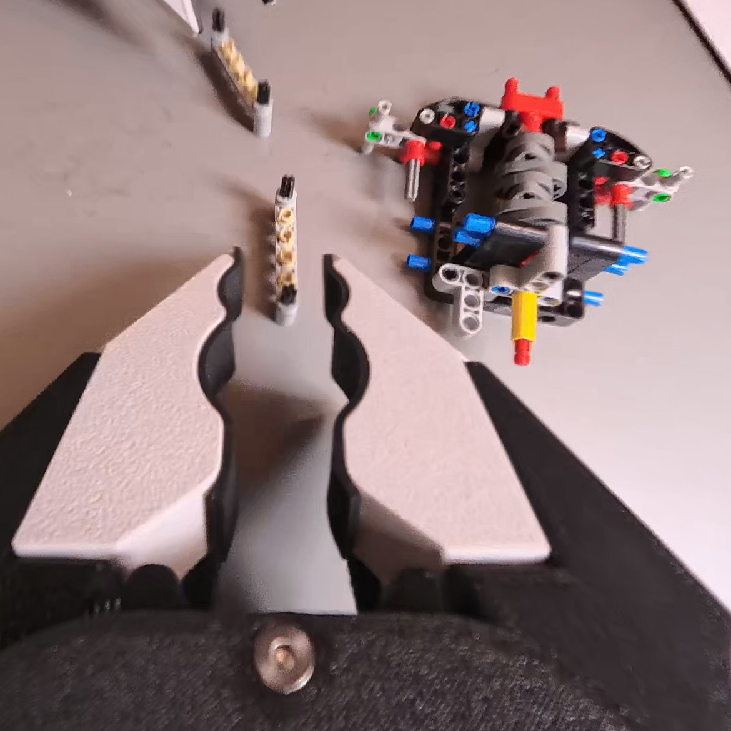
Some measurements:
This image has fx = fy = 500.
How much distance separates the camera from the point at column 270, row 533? The point at column 270, row 533 has a depth from the camera of 15.5 cm.
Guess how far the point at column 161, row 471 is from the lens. The camera is separated from the point at column 161, row 471 by 7.1 cm.
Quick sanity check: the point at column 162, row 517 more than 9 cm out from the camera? Nope.
